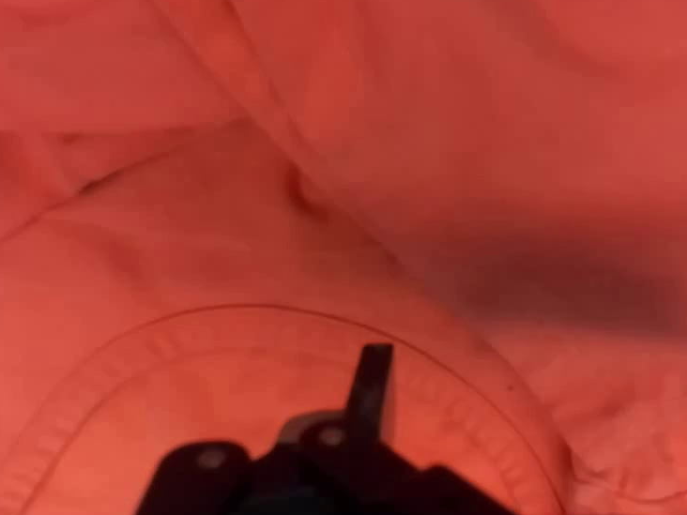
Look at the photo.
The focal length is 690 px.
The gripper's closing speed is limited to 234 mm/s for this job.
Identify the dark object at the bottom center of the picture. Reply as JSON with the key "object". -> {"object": "gripper"}
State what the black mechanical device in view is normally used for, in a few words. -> Grasping and holding objects
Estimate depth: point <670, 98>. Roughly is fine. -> 16 cm
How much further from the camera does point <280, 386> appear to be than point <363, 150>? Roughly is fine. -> 3 cm
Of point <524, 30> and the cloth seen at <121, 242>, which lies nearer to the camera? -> Point <524, 30>
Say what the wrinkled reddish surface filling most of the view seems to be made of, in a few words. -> Woven fabric
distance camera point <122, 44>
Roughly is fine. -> 17 cm
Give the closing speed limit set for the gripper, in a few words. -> 234 mm/s
